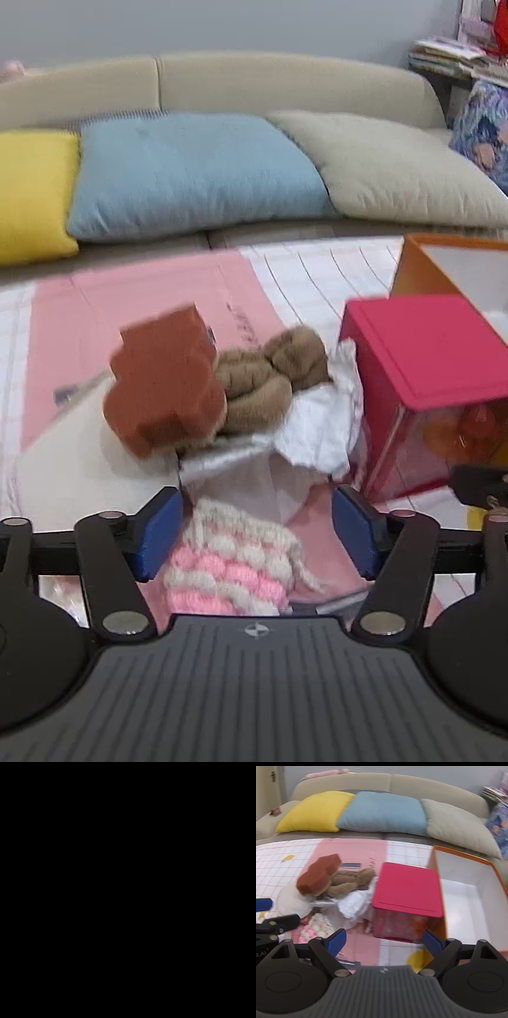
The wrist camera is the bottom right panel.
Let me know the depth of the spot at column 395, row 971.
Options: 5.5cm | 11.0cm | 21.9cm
5.5cm
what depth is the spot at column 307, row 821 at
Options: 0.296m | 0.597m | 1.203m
0.597m
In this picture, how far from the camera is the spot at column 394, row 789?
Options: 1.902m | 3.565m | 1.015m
1.015m
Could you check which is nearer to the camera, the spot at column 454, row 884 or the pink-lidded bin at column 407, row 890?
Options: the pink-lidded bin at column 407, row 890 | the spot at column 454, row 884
the pink-lidded bin at column 407, row 890
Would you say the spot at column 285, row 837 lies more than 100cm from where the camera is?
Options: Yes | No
No
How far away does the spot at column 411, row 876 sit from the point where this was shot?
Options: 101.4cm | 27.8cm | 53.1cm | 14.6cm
27.8cm
